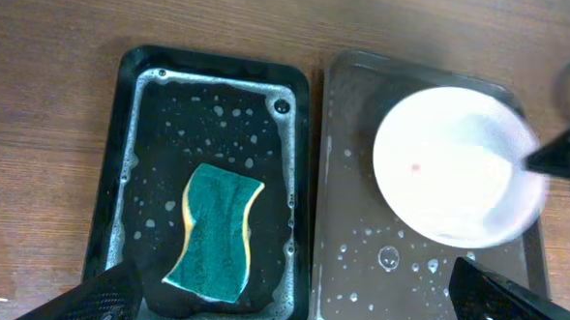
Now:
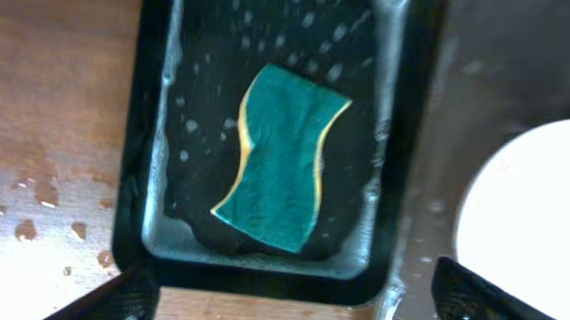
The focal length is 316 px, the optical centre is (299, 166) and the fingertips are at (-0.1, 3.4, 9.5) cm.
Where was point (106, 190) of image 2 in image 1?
[66, 277]
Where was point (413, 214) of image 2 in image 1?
[323, 263]
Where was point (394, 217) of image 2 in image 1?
[307, 262]
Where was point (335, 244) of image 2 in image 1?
[266, 295]
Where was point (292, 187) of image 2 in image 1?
[227, 250]
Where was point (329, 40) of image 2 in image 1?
[244, 142]
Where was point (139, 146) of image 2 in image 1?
[101, 233]
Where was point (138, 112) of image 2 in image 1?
[103, 205]
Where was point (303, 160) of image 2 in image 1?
[233, 229]
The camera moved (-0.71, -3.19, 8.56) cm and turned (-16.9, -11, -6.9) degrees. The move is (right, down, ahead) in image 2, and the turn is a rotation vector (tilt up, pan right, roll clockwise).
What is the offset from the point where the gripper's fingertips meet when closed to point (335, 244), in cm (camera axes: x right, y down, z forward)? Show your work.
Match in image 1: (266, 295)
Lens distortion: small
Corrected for the turn = (266, 295) rotated by (16.9, 11, 6.9) degrees = (319, 194)
Disparity in y = 194 - 244 = -50 px
Pixels from centre = 194 - 166 = 28 px
Depth = (focal length * move down - pixels from centre * move ahead) / disparity = (316 * (-3.19) - 28 * 8.56) / (-50) = (-1008.04 - 239.68) / (-50) = -1247.72 / (-50) = 25.0 cm
Right of the camera = (x - centre x) * depth / focal length = (335 - 299) * 25.0 / 316 = 2.8 cm
Down from the camera = (y - centre y) * depth / focal length = (244 - 166) * 25.0 / 316 = 6.2 cm
From the fingertips = (right, down, depth) - fingertips = (2.8, 6.2, 25.0) - (-0.1, 3.4, 9.5) = (2.9, 2.8, 15.5) cm
Would closing now pinch that exact spot? no
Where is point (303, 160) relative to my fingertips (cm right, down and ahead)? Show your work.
Match in image 1: (233, 229)
Lens distortion: small
Corrected for the turn = (233, 229) rotated by (16.9, 11, 6.9) degrees = (294, 130)
Disparity in y = 130 - 160 = -30 px
Pixels from centre = 130 - 166 = -36 px
Depth = (focal length * move down - pixels from centre * move ahead) / disparity = (316 * (-3.19) - (-36) * 8.56) / (-30) = (-1008.04 - (-308.16)) / (-30) = -699.88 / (-30) = 23.3 cm
Right of the camera = (x - centre x) * depth / focal length = (303 - 299) * 23.3 / 316 = 0.3 cm
Down from the camera = (y - centre y) * depth / focal length = (160 - 166) * 23.3 / 316 = -0.4 cm
From the fingertips = (right, down, depth) - fingertips = (0.3, -0.4, 23.3) - (-0.1, 3.4, 9.5) = (0.4, -3.8, 13.8) cm
Would closing now pinch that exact spot? no
